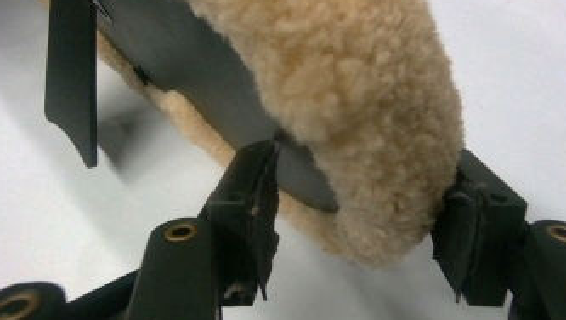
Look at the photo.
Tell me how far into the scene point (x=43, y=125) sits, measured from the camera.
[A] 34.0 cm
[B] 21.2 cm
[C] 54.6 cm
B
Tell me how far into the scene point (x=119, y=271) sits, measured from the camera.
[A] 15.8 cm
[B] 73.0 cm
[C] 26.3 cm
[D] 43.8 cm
A
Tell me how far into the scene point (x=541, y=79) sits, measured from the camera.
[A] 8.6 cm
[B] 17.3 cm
B
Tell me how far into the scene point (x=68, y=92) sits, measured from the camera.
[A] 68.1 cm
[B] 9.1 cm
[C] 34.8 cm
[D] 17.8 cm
D
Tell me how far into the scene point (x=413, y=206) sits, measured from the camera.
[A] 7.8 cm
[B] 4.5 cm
A
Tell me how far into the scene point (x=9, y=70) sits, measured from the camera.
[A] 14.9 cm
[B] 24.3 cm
B
